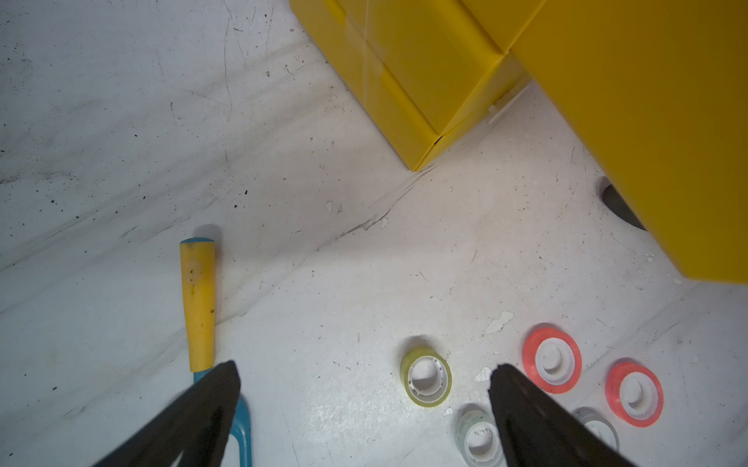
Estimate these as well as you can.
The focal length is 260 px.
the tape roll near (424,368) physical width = 0.042 m.
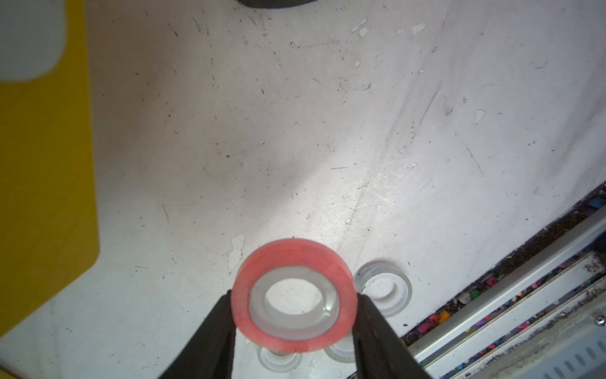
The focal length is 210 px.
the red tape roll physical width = 0.050 m.
